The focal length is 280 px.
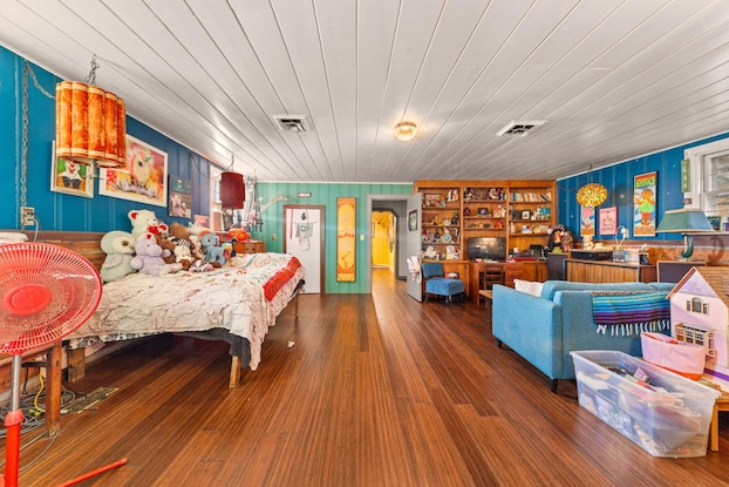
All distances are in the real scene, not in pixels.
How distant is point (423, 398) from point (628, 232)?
13.8 feet

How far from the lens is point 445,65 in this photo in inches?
74.9

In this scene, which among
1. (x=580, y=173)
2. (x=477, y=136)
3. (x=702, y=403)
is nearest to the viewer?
(x=702, y=403)

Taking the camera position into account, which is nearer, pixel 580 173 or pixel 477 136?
pixel 477 136

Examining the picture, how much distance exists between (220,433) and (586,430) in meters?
2.05

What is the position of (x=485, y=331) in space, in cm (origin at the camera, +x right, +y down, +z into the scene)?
(145, 105, 340)

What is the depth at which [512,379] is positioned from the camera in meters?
2.20

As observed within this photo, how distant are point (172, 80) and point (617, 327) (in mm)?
3677

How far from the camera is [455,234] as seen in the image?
5.76 metres

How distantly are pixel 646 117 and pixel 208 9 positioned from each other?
3.72 metres

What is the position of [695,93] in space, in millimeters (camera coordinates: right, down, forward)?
(2629, -1193, 2259)

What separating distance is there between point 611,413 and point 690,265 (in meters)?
2.60

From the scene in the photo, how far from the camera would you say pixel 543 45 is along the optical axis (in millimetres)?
1713

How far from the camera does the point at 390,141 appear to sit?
339cm

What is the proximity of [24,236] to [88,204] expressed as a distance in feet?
2.56

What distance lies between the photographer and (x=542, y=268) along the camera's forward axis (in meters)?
5.31

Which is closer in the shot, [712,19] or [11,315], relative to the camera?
[11,315]

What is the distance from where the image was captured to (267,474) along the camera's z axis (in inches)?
51.1

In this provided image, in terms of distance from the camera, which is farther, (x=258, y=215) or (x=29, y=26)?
(x=258, y=215)

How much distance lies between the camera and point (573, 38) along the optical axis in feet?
5.41

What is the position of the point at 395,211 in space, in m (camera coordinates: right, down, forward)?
(0.83, -0.86, 7.62)

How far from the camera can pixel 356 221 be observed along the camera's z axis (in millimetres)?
5792

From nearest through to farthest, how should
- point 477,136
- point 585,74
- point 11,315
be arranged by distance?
point 11,315
point 585,74
point 477,136
